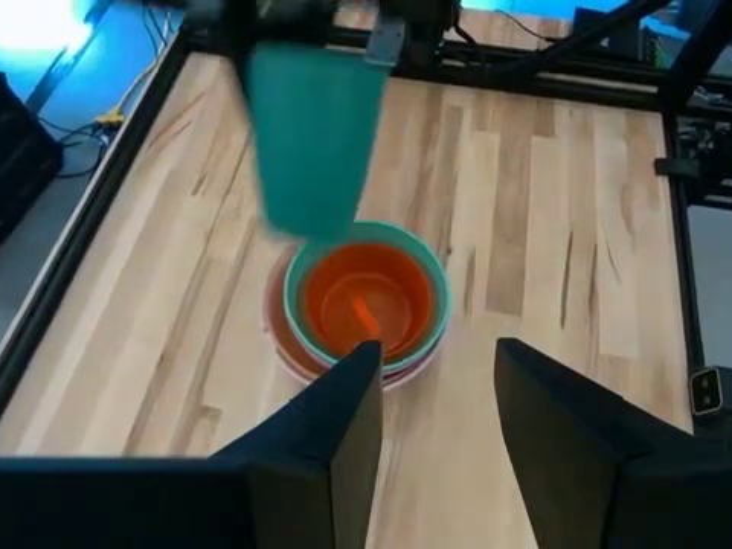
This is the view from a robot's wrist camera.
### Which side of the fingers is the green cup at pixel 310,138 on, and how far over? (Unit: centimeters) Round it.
Probably 5cm to the left.

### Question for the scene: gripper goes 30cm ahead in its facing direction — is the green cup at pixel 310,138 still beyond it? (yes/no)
no

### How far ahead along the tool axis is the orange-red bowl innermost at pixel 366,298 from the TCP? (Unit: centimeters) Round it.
Roughly 38cm ahead of the tips.

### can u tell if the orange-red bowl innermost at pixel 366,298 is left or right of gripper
left

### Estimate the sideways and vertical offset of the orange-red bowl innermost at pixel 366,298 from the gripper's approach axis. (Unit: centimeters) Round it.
Move 3cm to the left and 14cm down.

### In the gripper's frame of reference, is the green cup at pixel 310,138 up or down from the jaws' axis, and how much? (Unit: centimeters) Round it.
You'd move 4cm up.

